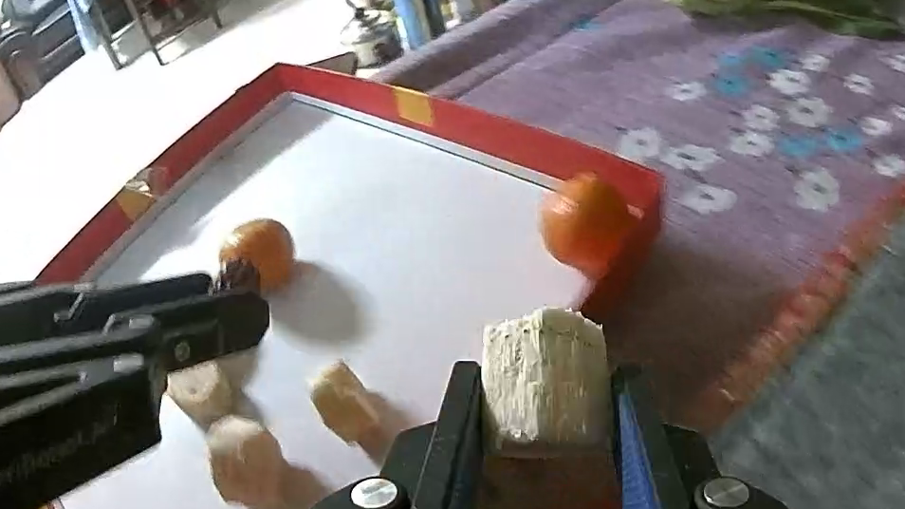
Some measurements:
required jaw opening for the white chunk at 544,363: 25 millimetres.
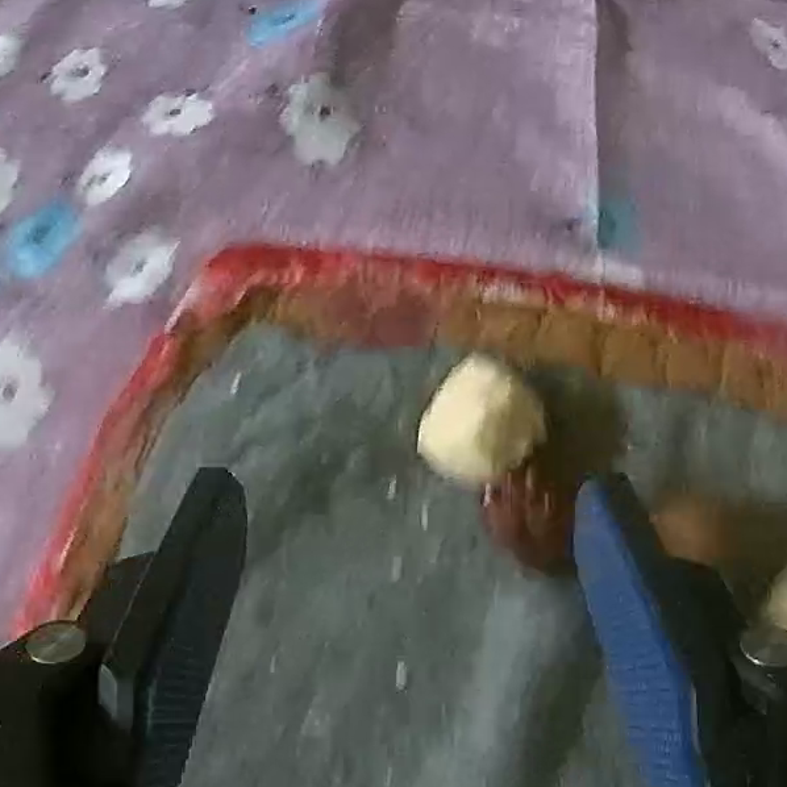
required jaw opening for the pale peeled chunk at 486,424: 23 millimetres.
